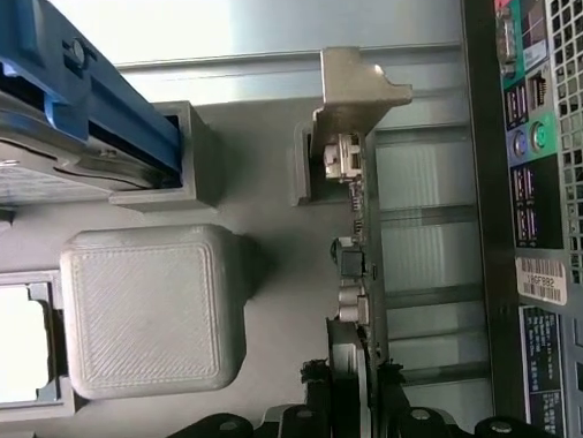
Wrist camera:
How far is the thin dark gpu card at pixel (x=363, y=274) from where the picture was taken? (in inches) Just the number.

5.7

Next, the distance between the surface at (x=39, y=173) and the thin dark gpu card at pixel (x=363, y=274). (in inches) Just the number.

3.9

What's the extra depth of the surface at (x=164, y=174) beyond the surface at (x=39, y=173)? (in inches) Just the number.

1.7

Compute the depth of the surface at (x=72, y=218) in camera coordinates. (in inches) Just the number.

8.5

